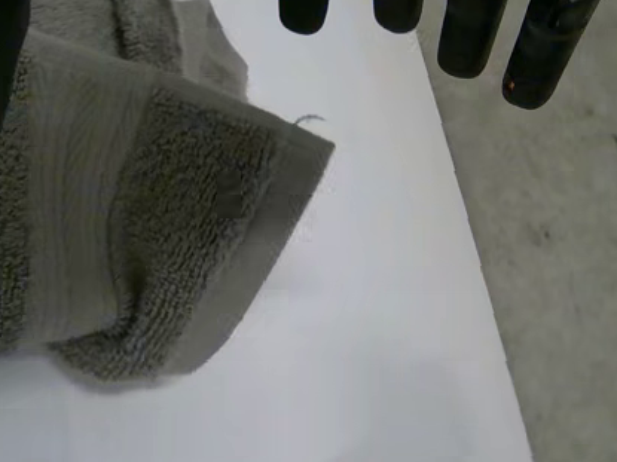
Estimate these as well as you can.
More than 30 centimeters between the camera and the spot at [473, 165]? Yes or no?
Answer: Yes
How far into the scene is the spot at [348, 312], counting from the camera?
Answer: Its depth is about 39.8 centimeters.
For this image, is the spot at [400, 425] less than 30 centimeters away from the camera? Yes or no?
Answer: No
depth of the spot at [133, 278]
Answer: Depth: 21.3 centimeters.
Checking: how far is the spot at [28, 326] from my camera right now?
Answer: 18.7 centimeters.
